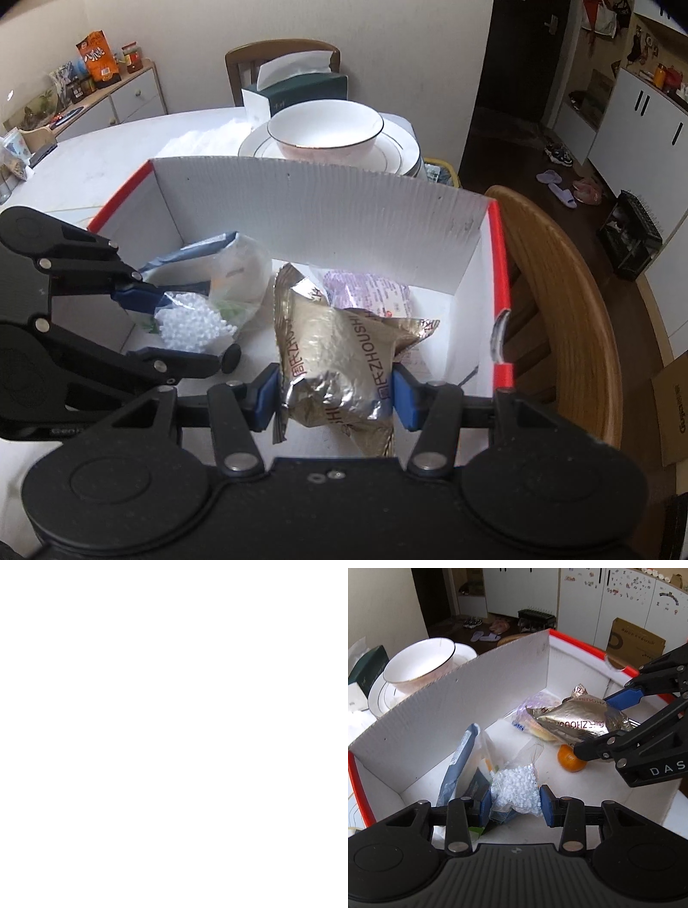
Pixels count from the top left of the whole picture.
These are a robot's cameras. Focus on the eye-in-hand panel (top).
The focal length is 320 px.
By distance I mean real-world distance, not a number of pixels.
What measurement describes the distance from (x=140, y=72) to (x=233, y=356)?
1.334 meters

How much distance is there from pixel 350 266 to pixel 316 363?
0.159 m

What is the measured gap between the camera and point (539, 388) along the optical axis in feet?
1.026

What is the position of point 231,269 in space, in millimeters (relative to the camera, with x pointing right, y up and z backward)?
(-72, 17, -212)

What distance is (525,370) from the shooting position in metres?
0.342

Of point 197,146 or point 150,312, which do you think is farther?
point 197,146

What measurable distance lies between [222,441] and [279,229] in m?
0.219

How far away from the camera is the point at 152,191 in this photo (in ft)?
0.792

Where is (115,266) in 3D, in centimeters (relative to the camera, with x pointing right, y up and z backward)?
(-12.8, 1.6, -15.3)

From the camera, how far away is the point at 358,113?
1.004ft

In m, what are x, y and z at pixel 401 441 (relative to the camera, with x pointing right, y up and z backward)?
(0.045, -0.101, -0.201)

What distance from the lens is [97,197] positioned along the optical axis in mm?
385

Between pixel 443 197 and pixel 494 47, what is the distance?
8.928ft

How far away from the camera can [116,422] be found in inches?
2.46

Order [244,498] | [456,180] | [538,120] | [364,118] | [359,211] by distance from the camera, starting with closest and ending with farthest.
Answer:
[244,498], [359,211], [364,118], [456,180], [538,120]

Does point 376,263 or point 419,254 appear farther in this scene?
point 376,263

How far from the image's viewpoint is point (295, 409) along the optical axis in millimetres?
124

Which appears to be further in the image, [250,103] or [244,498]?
[250,103]

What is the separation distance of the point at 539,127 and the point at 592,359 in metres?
2.924

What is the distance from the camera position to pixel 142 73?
875 mm

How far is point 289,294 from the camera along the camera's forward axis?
153 millimetres

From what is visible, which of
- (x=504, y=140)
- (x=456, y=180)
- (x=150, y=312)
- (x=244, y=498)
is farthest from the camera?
(x=504, y=140)

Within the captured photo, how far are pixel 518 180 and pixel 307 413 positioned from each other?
2.055m
